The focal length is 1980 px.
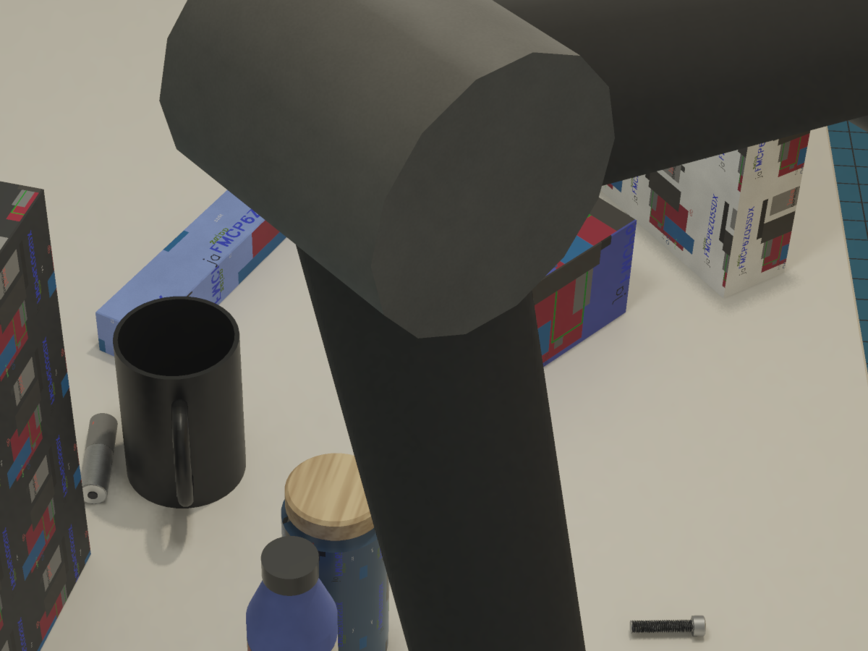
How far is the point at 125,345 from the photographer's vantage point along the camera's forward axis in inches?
48.25

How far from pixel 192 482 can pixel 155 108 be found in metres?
0.447

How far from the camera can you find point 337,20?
519 millimetres

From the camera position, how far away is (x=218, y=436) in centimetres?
122.2

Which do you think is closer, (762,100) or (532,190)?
(532,190)

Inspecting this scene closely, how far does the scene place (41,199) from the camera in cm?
103.2

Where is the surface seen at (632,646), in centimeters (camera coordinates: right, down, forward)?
(11.8, 19.1, 117.6)

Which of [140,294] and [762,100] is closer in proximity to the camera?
[762,100]

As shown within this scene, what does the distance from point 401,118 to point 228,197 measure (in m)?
0.950

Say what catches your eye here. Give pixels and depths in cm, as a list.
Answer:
- battery [98, 458]: 125.7 cm
- bolt [670, 626]: 117.7 cm

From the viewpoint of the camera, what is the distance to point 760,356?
137.4cm

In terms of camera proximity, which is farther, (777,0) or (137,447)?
(137,447)

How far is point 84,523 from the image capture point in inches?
47.11

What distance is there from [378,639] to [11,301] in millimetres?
294

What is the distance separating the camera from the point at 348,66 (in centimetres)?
50.9

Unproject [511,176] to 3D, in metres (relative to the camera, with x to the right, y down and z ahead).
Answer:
(0.020, -0.040, 0.525)

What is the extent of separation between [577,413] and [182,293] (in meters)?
0.281

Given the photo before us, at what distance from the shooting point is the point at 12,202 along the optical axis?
1023 millimetres
